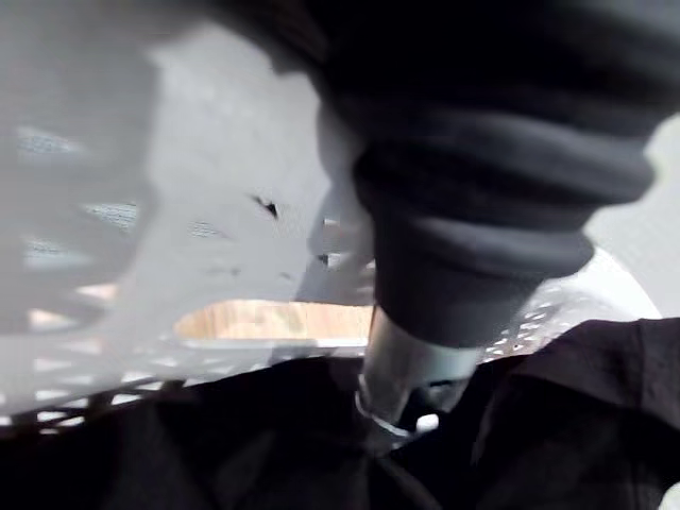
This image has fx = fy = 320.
what depth is the point at [247, 217] at
Don't use digits.
Six centimetres

Would the point at [410, 361] be farther from the viewpoint than the point at [119, 50]? (Y/N)
Y

I want to know how far the point at [129, 274] is from the point at [247, 217]. Don't use digits.
Three centimetres

distance from camera to the point at [436, 256]? Don't use digits.
Five centimetres

What's the depth of the point at [129, 274] in this frame? Don't use digits.
Seven centimetres

How far into the scene is the point at [210, 269], counting from the camera? Don't use digits.
Seven centimetres

